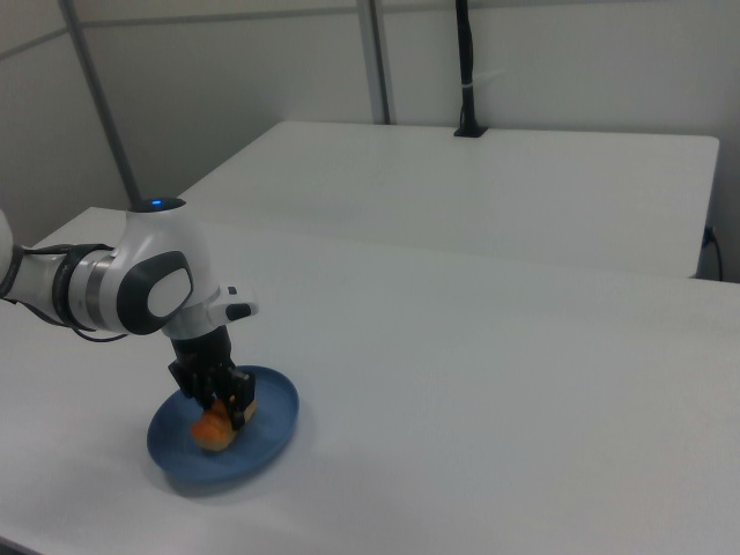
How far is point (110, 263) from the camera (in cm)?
80.0
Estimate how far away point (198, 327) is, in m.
0.906
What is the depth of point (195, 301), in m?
0.891
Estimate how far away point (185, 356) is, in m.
0.935
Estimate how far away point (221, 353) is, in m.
0.949
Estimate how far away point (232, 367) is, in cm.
97.0
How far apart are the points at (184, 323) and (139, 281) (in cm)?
12.5
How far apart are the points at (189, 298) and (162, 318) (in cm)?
7.5
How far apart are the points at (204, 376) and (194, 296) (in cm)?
14.9
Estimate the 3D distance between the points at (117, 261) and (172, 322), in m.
0.129
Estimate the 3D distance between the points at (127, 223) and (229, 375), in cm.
25.5
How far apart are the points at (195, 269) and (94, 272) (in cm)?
12.5
